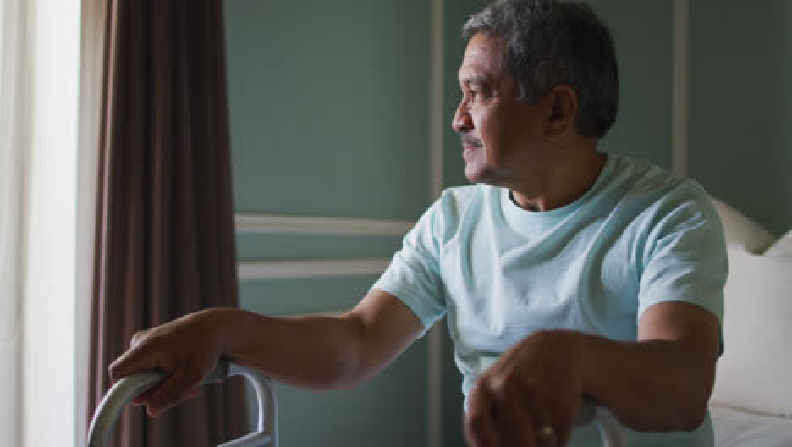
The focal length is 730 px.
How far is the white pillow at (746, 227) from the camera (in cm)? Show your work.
Edges: (711, 197), (774, 240)
Real size ≈ 21.4 cm
Size in the image = √((774 − 711)² + (240 − 197)²) = 76 px
Distance = focal length × real size / size in the image = 730 × 21.4 / 76 = 205.6 cm
